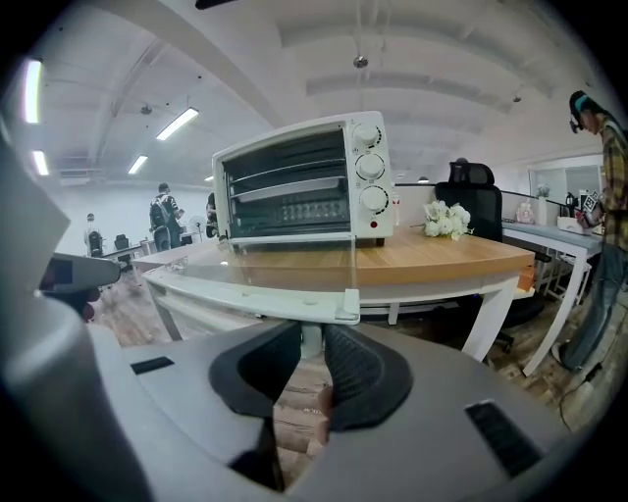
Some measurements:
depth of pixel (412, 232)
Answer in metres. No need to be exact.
around 0.44 m
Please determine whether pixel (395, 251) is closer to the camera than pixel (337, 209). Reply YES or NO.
YES
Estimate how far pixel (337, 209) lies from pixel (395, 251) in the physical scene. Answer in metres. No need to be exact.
around 0.31 m
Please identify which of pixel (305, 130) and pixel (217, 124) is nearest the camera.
pixel (305, 130)
